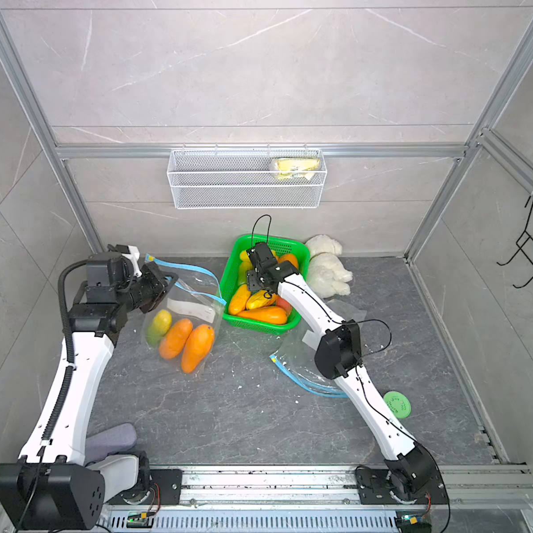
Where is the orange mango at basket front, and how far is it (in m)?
(277, 316), 0.962 m
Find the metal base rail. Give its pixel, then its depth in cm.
(233, 499), 74.3 cm
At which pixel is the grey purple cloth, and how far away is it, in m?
(122, 437), 0.796 m
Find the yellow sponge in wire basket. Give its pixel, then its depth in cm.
(288, 168), 86.9 cm
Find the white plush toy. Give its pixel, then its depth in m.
(329, 276), 1.024 m
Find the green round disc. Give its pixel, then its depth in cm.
(402, 408), 82.2 cm
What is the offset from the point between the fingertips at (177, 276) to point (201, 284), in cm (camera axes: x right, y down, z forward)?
4.9, 1.9, 6.3
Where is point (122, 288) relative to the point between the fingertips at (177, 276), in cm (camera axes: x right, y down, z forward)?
-7.0, 2.5, -15.8
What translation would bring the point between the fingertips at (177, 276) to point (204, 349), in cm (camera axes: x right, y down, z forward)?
4.9, 19.8, 13.6
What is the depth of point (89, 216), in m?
1.13
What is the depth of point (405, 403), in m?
0.83
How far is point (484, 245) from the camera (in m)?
0.93
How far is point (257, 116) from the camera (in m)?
0.88
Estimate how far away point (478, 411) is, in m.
0.92
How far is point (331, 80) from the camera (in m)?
0.81
